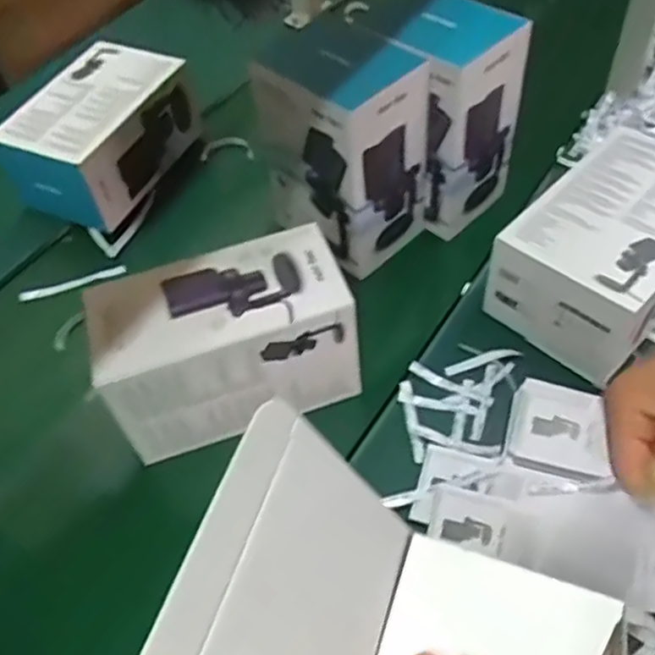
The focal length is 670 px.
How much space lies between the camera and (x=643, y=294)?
0.595m

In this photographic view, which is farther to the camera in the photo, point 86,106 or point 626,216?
point 86,106

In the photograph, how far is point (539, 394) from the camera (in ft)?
2.150

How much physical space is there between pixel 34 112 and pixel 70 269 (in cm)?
19.9

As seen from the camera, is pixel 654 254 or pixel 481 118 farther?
pixel 481 118

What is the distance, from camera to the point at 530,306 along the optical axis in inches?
26.86

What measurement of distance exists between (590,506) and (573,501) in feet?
0.050

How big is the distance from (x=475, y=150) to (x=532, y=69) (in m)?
0.752

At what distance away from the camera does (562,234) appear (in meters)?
0.650

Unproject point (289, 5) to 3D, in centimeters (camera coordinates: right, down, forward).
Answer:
(-6.3, -54.0, 112.3)

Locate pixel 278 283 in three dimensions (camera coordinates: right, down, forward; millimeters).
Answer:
(-44, -40, 598)

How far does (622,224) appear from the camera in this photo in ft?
2.157

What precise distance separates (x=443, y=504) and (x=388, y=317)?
356 millimetres

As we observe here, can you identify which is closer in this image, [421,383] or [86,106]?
[421,383]

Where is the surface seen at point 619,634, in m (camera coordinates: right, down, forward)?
(0.148, 0.155, 0.337)

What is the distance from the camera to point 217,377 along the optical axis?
586 millimetres

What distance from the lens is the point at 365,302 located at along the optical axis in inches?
35.34

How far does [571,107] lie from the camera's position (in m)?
1.368

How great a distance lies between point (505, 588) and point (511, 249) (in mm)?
378

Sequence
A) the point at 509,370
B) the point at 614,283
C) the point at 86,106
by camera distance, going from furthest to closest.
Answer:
the point at 86,106 → the point at 509,370 → the point at 614,283

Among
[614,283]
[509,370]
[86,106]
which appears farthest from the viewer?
[86,106]

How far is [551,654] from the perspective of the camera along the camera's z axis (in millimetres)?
336

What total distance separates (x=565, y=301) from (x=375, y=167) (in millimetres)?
234
